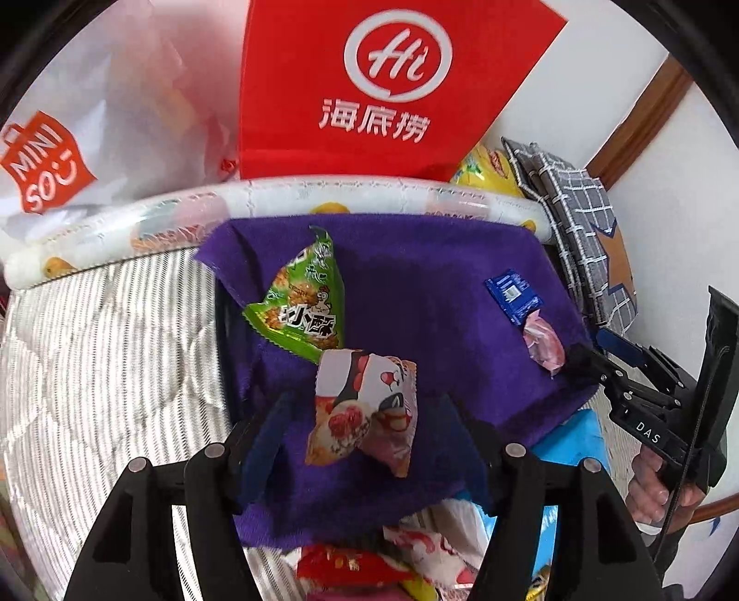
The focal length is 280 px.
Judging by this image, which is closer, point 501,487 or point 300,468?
point 501,487

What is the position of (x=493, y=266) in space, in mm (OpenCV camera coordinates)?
(135, -58, 273)

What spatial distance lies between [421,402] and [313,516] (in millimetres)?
108

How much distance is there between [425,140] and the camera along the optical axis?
22.2 centimetres

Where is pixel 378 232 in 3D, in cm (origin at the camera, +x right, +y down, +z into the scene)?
(1.1, -7.4, 22.7)

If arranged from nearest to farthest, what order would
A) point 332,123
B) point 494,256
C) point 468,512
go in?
point 468,512 → point 332,123 → point 494,256

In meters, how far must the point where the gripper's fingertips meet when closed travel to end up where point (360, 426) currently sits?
0.016

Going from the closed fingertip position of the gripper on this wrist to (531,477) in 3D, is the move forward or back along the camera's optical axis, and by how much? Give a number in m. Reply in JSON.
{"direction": "back", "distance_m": 0.072}

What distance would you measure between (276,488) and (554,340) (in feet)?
0.866

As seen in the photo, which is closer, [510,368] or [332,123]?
[332,123]

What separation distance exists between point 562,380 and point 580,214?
0.957 ft

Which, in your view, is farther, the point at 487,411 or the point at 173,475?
the point at 487,411

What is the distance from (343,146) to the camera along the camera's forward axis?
0.216 metres

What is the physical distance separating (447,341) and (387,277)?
0.238ft

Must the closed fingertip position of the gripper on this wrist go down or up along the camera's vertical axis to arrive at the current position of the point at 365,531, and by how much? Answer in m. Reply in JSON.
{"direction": "down", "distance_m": 0.074}

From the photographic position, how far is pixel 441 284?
0.811ft

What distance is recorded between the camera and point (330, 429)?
0.387 feet

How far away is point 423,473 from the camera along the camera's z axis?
0.551 ft

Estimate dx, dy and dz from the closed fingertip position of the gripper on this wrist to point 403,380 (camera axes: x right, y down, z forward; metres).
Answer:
(0.019, -0.006, 0.005)

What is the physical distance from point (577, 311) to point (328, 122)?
31.1 centimetres

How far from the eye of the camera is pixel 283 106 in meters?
0.166

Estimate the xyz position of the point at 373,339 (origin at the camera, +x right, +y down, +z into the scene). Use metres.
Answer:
(0.006, 0.013, 0.207)

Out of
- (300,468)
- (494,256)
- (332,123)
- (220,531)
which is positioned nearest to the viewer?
(220,531)

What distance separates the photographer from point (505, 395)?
0.720ft

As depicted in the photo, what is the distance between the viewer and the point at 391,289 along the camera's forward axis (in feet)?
0.753

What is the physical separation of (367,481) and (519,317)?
0.201 metres

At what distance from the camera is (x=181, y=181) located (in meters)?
0.179
